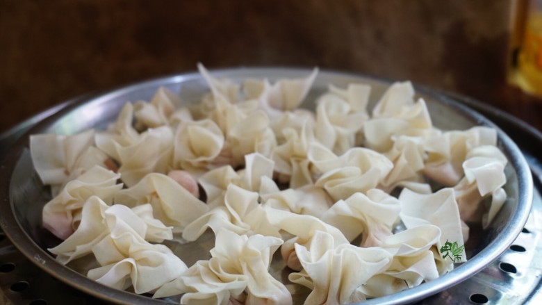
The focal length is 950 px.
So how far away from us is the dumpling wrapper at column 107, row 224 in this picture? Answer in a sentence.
The dumpling wrapper at column 107, row 224 has a depth from the camera of 45.9 cm.
